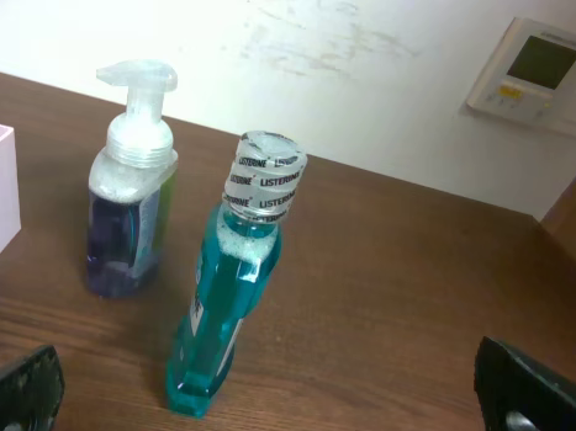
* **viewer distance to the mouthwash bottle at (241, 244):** 18 cm.
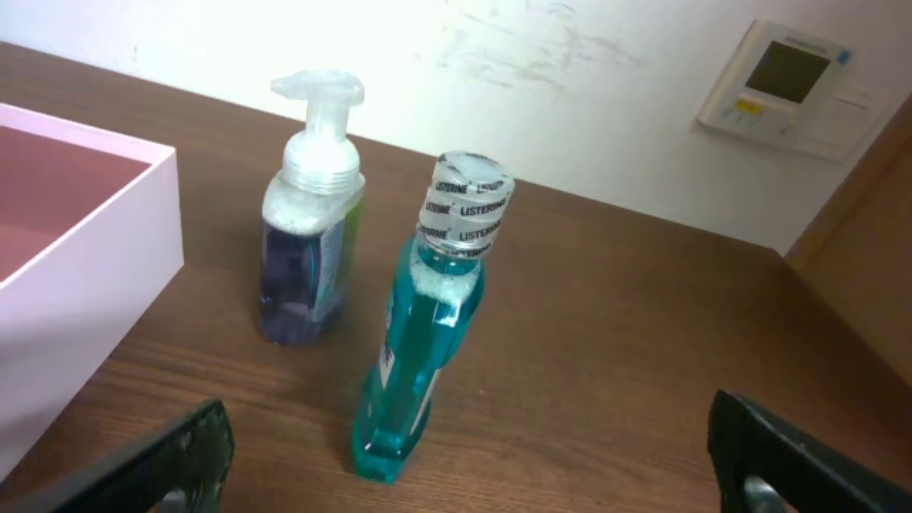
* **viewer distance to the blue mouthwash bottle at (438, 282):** 18 cm.
